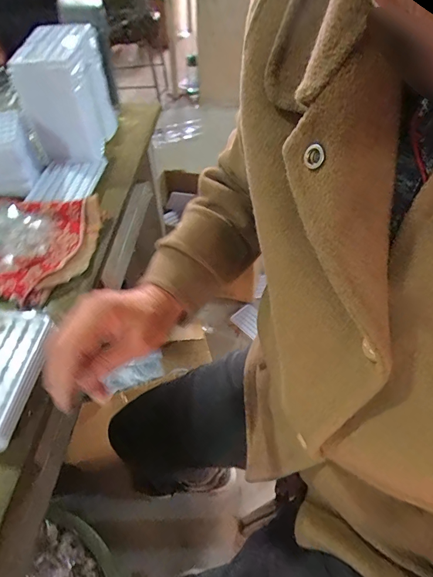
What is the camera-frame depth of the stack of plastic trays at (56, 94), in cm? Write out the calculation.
Edges: (46, 25), (80, 163)
Actual span across the line of sight ~ 22.7 cm
Span in the image = sqrt((80 - 46)**2 + (163 - 25)**2) = 142 px
Focal length ~ 370 px
Distance = focal length * actual span / span in the image = 370 * 22.7 / 142 = 59.1 cm
